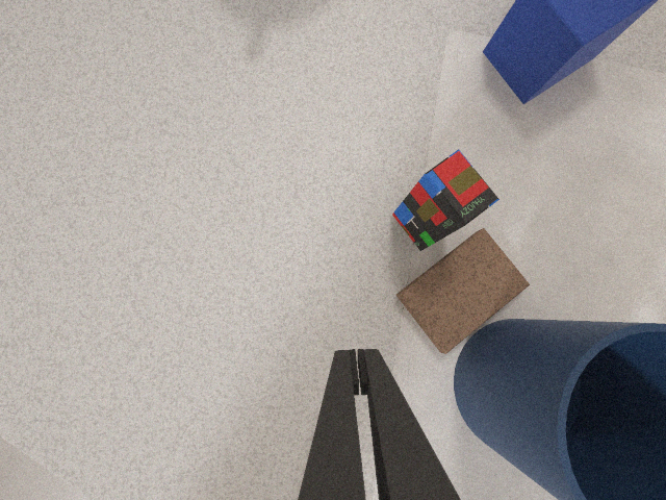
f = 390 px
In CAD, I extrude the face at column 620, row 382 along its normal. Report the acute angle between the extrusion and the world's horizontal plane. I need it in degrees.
0°

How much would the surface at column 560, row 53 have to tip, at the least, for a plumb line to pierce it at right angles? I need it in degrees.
90°

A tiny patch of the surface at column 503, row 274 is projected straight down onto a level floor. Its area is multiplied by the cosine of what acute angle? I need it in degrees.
0°

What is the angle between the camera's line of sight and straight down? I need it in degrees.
9°

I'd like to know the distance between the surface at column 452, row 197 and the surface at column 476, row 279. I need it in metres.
0.078 m

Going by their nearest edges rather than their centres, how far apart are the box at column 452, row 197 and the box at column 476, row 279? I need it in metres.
0.011 m

